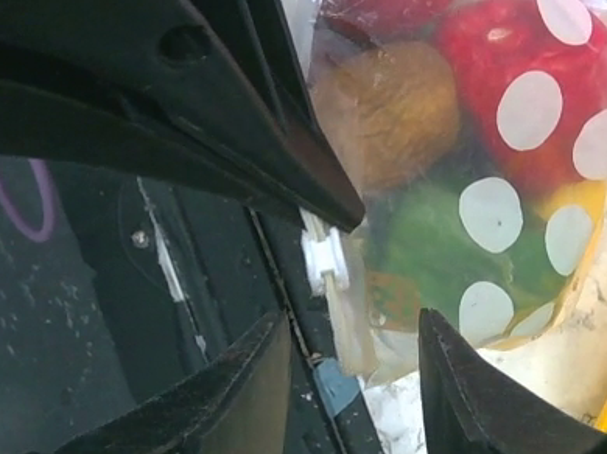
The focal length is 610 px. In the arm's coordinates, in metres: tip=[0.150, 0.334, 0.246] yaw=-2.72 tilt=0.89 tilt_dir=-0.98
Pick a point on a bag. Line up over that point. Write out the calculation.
Bag: pixel (458, 56)
Spot straight below the gripper: (355, 318)
Offset right in the image ≈ 0.022 m
Offset up in the image ≈ 0.081 m
Image right, in the arm's axes = (cos(yaw), sin(yaw)) = (cos(-2.72), sin(-2.72)) = (-0.912, -0.409)
Image up, in the arm's axes = (-sin(yaw), cos(yaw)) = (0.409, -0.912)
Move = offset right * image right + offset up * image up = 0.022 * (-0.912, -0.409) + 0.081 * (0.409, -0.912) = (0.013, -0.083) m
New position = tip + move = (0.150, 0.334) + (0.013, -0.083) = (0.163, 0.251) m
Distance to move = sqrt(0.013^2 + (-0.083)^2) = 0.084 m
Lined up before the move (within 0.02 m)? 0.084 >= 0.02, so no
